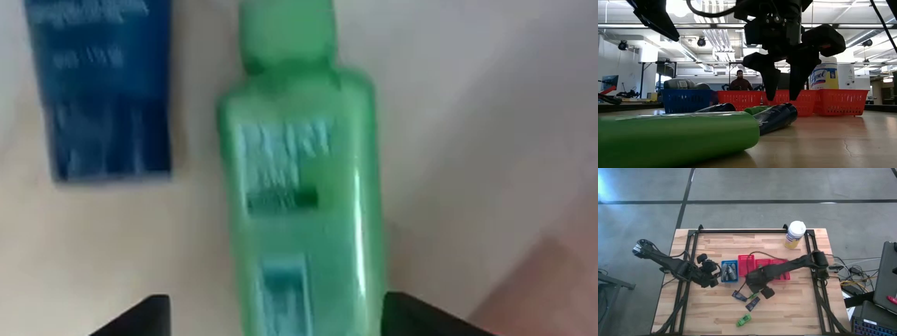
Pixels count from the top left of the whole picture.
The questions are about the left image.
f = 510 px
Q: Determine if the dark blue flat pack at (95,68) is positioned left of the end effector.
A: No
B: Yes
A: B
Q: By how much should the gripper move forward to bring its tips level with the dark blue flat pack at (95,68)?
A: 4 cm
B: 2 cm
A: B
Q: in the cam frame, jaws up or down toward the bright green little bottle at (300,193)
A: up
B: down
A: A
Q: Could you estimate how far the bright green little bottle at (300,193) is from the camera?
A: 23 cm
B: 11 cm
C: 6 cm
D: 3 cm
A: B
